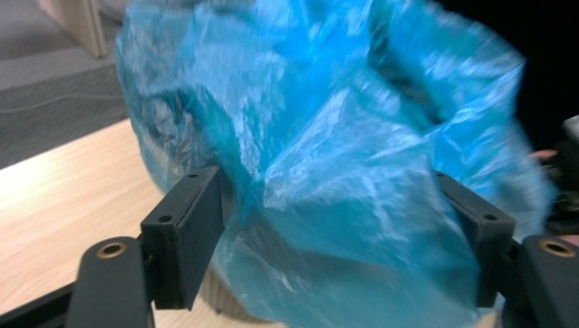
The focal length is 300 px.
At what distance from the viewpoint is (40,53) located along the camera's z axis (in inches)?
55.53

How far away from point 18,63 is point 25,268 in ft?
4.952

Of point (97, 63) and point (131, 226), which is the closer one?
point (131, 226)

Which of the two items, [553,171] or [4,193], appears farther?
[4,193]

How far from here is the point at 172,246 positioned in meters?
0.066

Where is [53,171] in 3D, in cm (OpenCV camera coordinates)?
(-30.7, 0.9, 38.3)

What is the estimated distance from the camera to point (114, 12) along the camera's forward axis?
1.785 meters

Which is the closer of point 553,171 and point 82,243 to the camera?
point 553,171

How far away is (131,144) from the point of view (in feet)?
1.452

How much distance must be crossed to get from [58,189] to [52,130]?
1.015 metres

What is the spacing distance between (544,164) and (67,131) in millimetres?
1431

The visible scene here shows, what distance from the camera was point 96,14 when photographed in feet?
4.513

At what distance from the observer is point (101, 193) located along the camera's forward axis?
1.249 ft

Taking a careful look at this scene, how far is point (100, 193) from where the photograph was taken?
38.0 centimetres

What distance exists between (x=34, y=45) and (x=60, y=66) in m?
0.201

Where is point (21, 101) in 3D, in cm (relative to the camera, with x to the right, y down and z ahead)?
(-109.1, -25.4, 119.7)

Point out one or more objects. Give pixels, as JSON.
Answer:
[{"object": "bag", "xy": [342, 205]}]

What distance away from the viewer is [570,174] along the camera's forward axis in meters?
0.247
